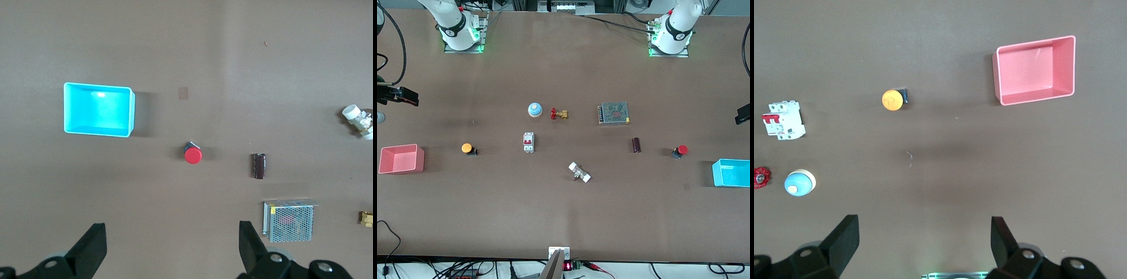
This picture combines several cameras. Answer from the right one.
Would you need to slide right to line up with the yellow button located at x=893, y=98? No
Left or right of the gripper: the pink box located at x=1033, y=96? For alignment with the pink box located at x=1033, y=96, the direction of travel is right.
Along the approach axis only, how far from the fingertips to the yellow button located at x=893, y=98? The approach depth from the fingertips to the yellow button located at x=893, y=98 is about 27.5 centimeters.
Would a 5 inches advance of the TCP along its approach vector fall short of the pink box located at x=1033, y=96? Yes
